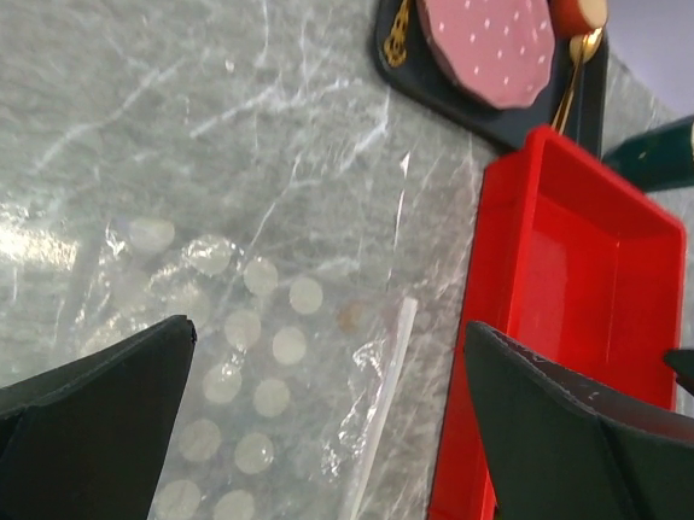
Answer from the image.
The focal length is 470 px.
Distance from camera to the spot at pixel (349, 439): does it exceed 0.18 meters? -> yes
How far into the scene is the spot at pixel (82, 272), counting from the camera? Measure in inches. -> 11.7
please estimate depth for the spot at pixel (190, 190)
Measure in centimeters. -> 34.0
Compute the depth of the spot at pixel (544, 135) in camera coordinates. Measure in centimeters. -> 43.8
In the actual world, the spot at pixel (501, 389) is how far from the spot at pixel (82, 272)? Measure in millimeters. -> 277
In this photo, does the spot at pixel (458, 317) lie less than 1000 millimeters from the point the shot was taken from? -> yes
